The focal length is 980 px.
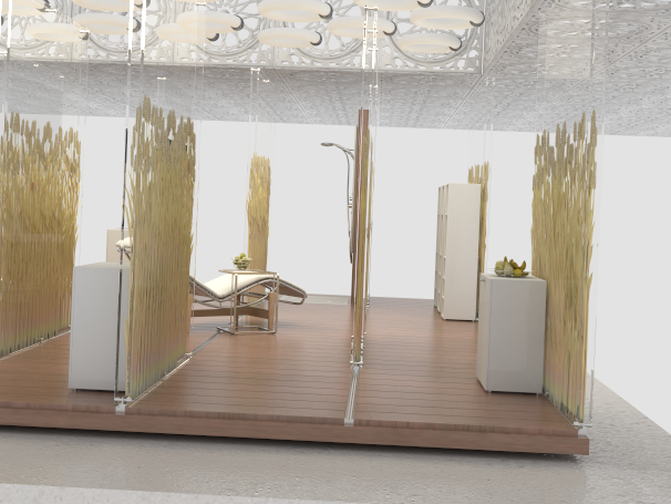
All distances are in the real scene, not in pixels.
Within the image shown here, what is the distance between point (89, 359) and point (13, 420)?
0.58 m

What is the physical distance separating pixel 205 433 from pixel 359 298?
2111 mm

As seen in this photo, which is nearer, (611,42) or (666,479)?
(666,479)

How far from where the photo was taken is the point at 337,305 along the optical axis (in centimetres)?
1179

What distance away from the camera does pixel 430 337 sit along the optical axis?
905 centimetres

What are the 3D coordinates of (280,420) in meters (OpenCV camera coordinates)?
(-0.30, 0.91, 5.36)

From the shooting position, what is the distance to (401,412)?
18.2 feet

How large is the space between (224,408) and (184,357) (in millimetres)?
1523

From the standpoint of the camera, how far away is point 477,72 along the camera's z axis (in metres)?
11.5

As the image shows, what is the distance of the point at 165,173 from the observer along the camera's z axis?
6.03m

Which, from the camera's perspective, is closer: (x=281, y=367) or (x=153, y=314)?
(x=153, y=314)

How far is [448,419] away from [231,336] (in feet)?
11.4

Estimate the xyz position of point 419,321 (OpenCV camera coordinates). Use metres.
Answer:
(0.88, 0.73, 10.33)

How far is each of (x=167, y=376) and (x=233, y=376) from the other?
428 mm

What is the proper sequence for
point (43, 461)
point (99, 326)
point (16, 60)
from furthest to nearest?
point (16, 60) → point (99, 326) → point (43, 461)

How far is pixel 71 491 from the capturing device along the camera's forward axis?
4.42 metres

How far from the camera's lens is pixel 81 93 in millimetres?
8320

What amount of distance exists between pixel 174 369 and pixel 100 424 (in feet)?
4.17

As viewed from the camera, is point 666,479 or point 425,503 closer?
point 425,503

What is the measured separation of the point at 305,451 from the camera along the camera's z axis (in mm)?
5255

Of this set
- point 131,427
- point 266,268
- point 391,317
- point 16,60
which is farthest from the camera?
point 266,268

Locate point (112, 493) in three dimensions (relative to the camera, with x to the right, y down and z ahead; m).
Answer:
(-1.00, 1.08, 4.42)

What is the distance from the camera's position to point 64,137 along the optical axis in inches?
313
